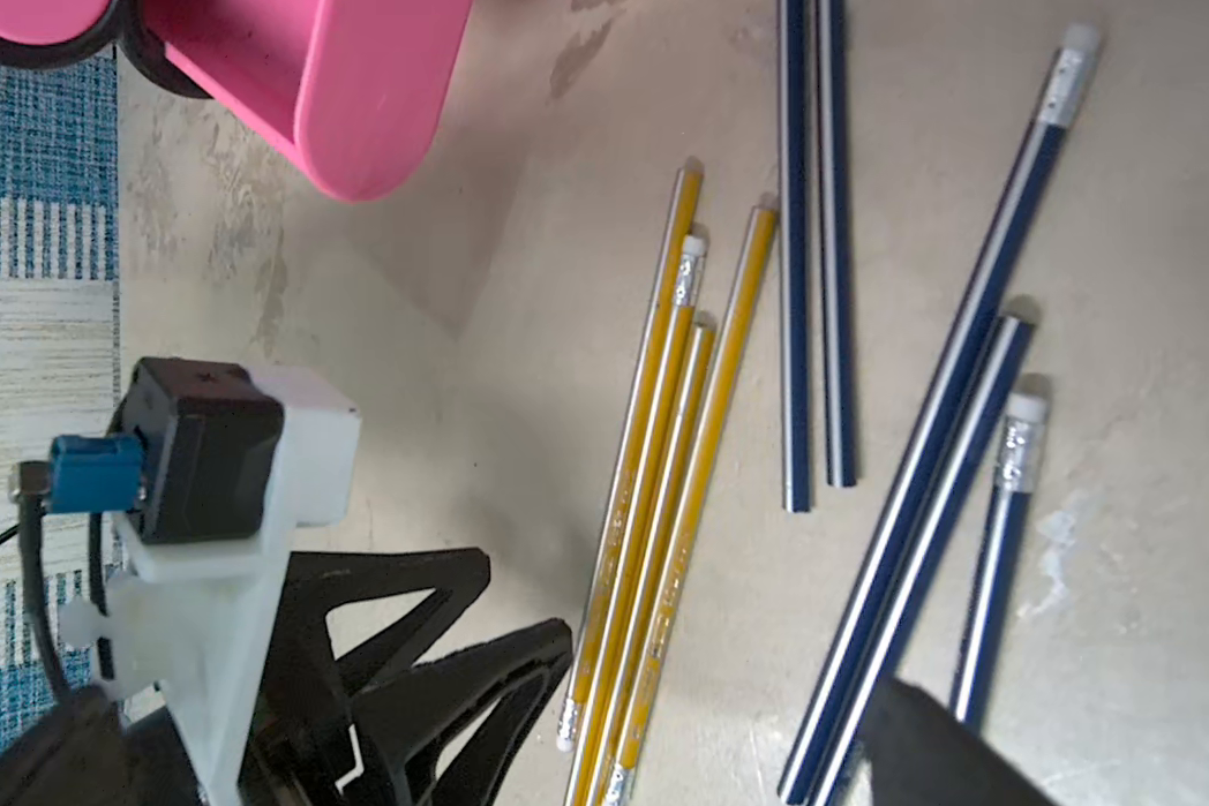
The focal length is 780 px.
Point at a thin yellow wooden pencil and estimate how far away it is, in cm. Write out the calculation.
Location: (693, 173)
Opposite edges: (565, 749), (693, 160)
Apparent size = √((693 - 565)² + (749 - 160)²) = 603 px
Actual size ≈ 19.6 cm
Depth = focal length × actual size / apparent size = 780 × 19.6 / 603 = 25.4 cm
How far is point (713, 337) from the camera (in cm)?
23.3
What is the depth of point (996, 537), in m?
0.174
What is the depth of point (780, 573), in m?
0.217
